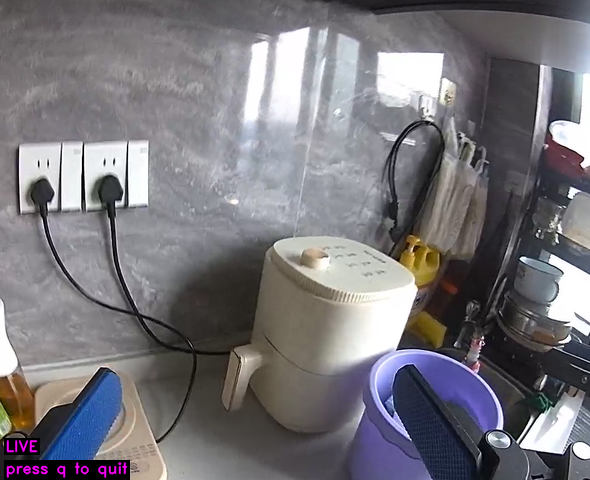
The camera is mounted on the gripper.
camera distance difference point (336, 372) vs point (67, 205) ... 63mm
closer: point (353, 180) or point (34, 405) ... point (34, 405)
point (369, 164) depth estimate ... 650mm
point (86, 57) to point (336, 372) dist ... 517mm
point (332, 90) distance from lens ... 544mm
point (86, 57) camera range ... 321mm
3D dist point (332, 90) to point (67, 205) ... 446mm
